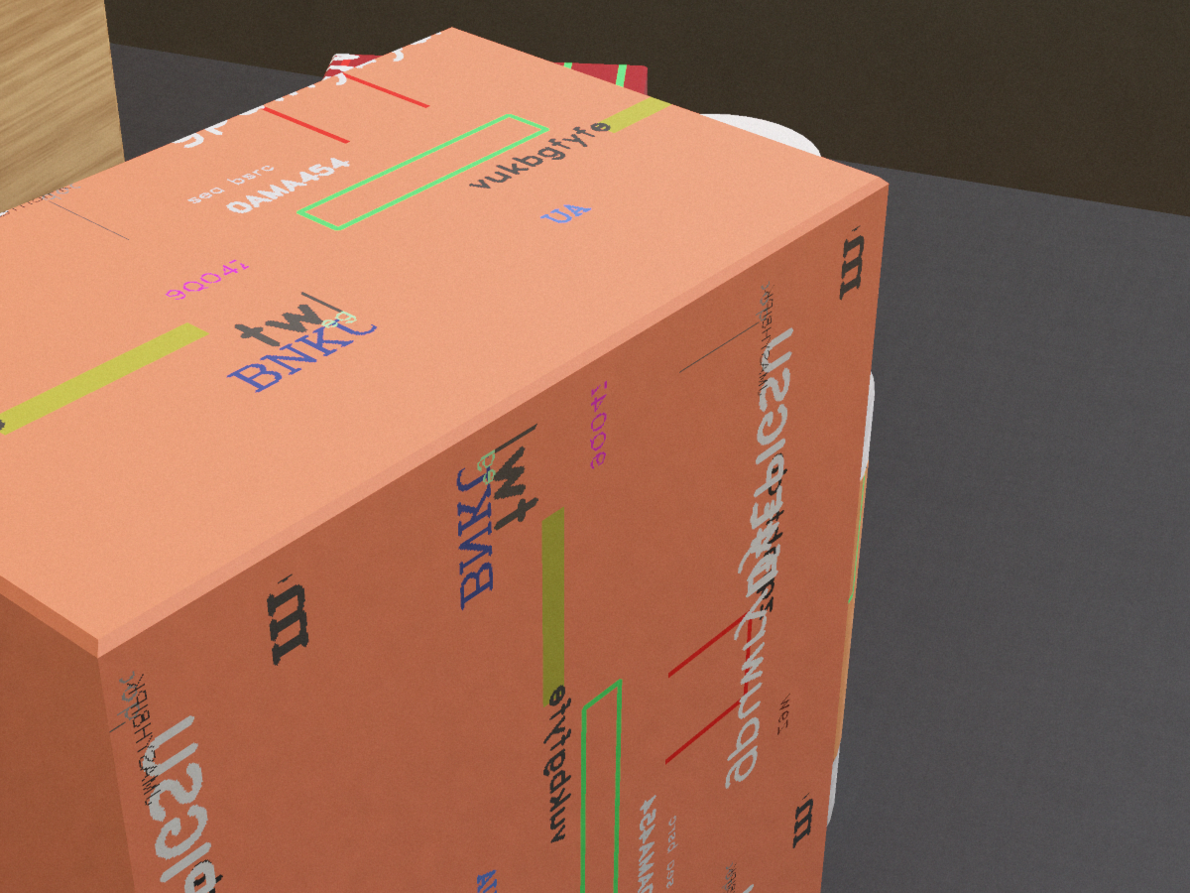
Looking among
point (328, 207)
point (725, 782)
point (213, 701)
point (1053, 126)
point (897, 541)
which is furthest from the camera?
point (1053, 126)

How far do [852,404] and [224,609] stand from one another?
3.54 inches

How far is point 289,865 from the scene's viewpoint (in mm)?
175

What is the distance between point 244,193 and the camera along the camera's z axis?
207 millimetres

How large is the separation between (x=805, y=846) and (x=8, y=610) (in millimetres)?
133

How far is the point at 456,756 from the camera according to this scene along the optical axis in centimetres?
18.9

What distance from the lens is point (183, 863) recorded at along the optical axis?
164 mm

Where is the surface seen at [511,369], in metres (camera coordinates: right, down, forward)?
(-0.007, -0.007, 0.179)

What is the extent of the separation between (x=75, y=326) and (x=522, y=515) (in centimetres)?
4.4

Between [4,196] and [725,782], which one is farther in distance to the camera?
[4,196]

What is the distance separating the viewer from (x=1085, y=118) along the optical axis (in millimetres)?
867

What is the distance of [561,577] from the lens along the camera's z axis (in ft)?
0.628

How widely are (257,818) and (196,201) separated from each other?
6.7 centimetres

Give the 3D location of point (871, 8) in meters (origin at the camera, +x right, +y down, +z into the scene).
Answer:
(0.118, -0.187, 0.875)

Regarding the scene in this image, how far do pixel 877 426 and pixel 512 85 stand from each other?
242mm

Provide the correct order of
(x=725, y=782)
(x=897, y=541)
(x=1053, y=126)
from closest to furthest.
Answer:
(x=725, y=782) < (x=897, y=541) < (x=1053, y=126)

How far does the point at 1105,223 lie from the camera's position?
541mm

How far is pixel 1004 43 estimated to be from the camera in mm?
863

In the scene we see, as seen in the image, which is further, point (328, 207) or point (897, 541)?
point (897, 541)

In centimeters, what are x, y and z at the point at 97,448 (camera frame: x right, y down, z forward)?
(-4.1, 0.0, 16.8)

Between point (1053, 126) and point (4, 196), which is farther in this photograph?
point (1053, 126)

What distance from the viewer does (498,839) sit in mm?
200

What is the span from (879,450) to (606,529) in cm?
26.3
